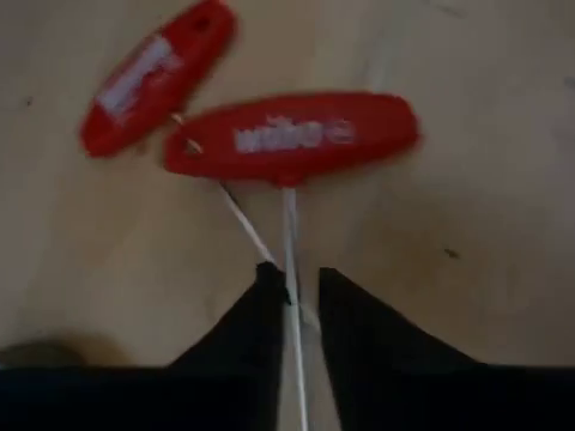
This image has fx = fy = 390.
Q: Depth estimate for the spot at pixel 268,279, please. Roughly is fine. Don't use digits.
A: ninety-five millimetres
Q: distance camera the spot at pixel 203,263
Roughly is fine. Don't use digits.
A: one hundred forty-seven millimetres
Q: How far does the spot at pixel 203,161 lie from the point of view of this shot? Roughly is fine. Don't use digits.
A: one hundred twenty millimetres
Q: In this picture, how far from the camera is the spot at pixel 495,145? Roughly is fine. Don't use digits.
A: one hundred nineteen millimetres
